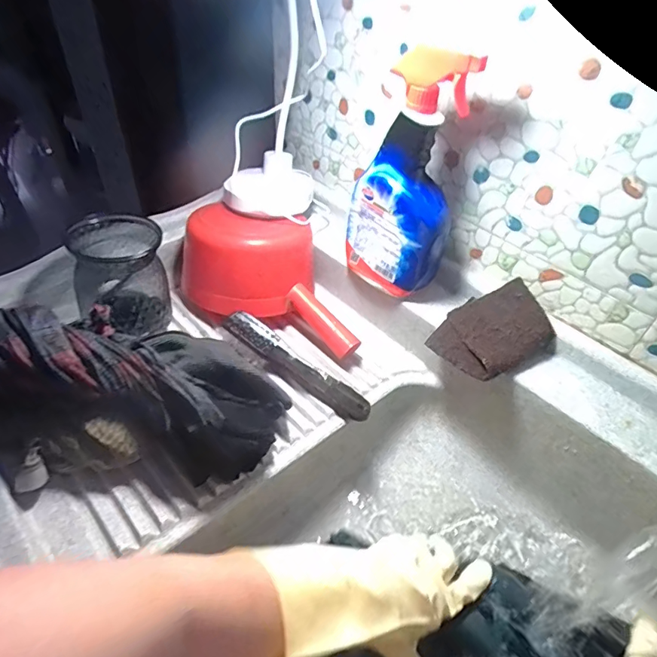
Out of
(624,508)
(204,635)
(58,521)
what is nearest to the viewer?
(204,635)

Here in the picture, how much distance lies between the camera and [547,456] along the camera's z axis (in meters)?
0.511

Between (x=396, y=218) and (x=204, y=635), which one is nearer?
(x=204, y=635)

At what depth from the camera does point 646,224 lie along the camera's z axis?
1.360 ft

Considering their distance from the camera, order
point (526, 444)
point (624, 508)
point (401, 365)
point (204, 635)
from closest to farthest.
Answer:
point (204, 635), point (624, 508), point (526, 444), point (401, 365)

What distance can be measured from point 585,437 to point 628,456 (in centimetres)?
4.0

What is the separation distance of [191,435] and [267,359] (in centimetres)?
16.5

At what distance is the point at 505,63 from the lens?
1.441ft

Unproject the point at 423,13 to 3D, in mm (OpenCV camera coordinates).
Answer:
(98, -324, 471)

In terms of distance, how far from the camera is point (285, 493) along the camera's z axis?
19.23 inches

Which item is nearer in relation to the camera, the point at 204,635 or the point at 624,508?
the point at 204,635

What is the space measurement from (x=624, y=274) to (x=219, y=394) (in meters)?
0.411

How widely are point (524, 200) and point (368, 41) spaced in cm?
25.8

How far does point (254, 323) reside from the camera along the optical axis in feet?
1.844

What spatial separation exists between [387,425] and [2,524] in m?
0.411

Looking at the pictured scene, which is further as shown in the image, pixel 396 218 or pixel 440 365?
pixel 440 365

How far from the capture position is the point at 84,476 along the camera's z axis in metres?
0.423

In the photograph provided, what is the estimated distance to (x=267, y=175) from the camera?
679 mm

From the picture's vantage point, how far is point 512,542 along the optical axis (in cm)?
54.4

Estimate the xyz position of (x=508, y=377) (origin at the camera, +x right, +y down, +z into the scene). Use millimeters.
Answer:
(199, 54, 503)

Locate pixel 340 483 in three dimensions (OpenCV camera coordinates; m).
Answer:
(0.015, 0.189, 0.558)

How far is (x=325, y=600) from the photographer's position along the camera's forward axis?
0.332 m

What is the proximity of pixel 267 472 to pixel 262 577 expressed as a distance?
0.519 ft
